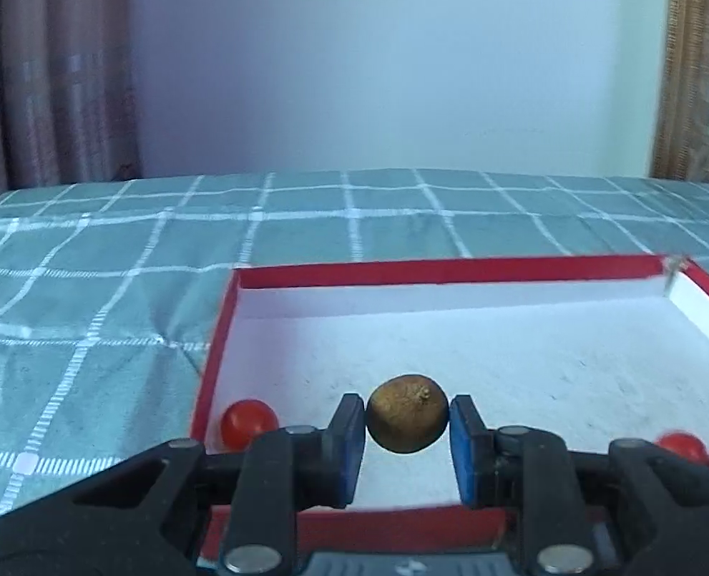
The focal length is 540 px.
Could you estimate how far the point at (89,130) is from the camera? Maybe 44.3 in.
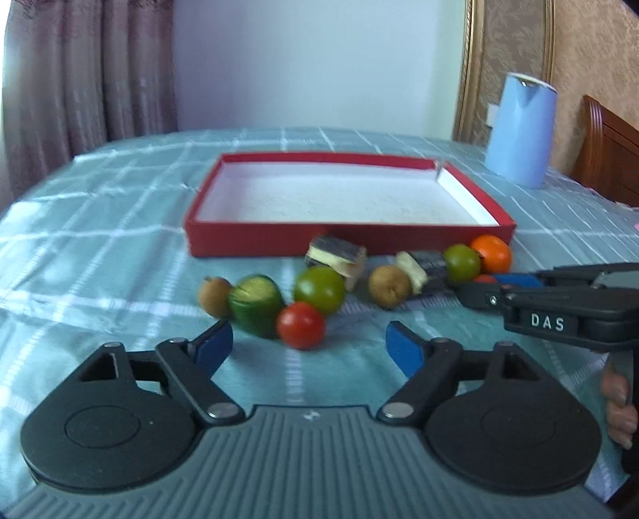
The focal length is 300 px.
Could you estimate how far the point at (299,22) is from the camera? Maybe 36.6 in.
